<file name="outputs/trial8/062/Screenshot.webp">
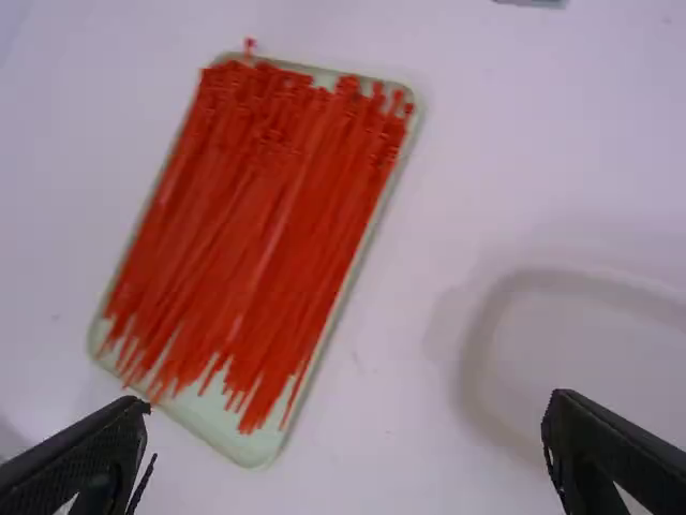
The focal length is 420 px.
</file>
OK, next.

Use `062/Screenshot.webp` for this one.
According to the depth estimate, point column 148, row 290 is 45 cm from the camera.
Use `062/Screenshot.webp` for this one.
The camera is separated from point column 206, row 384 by 40 cm.
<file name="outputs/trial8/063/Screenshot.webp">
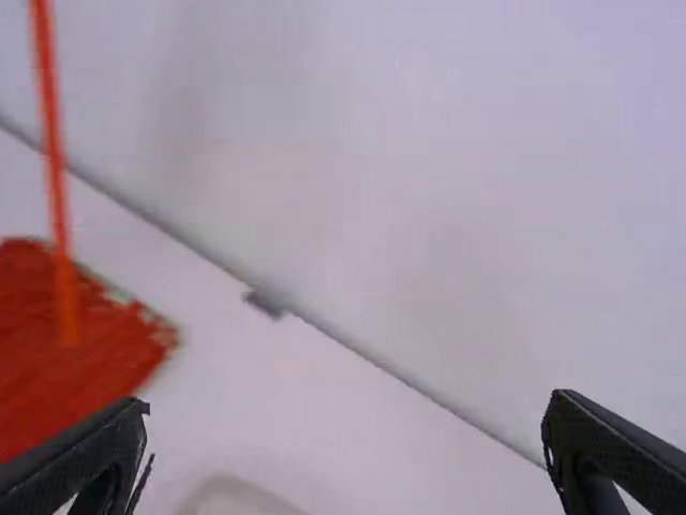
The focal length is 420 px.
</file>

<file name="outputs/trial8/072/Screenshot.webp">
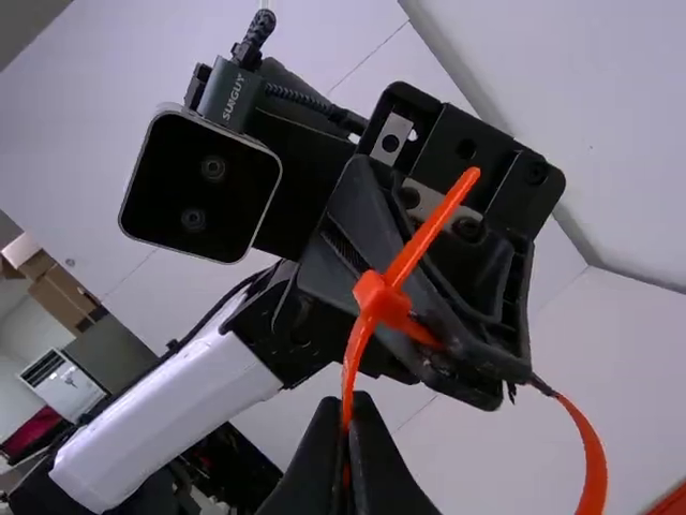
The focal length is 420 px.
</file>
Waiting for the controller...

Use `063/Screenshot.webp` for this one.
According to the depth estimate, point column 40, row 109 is 64 cm from the camera.
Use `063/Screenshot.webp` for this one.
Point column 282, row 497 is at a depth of 45 cm.
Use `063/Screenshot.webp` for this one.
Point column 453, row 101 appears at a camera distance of 43 cm.
